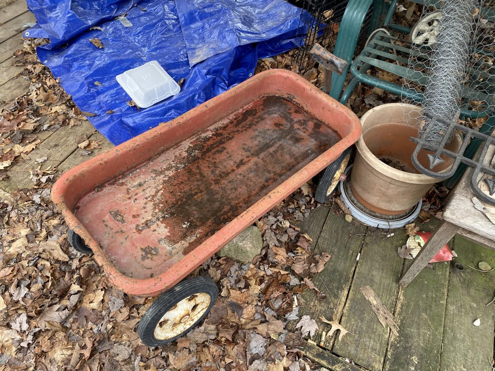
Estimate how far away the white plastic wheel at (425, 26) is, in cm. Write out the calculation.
Edge pixels: (436, 10), (430, 45)
True span: about 28.1 cm
Span in pixels = sqrt((436 - 430)^2 + (45 - 10)^2) = 36 px
Focal length: about 290 px
Depth = focal length * true span / span in pixels = 290 * 28.1 / 36 = 226.4 cm
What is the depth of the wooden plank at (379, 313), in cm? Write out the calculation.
Edge pixels: (363, 286), (398, 335)
True span: about 43.1 cm
Span in pixels = sqrt((398 - 363)^2 + (335 - 286)^2) = 60 px
Depth = focal length * true span / span in pixels = 290 * 43.1 / 60 = 208.3 cm
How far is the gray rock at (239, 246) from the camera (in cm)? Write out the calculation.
Edge pixels: (219, 256), (256, 226)
True span: about 37.0 cm
Span in pixels = sqrt((256 - 219)^2 + (256 - 226)^2) = 48 px
Depth = focal length * true span / span in pixels = 290 * 37.0 / 48 = 223.5 cm
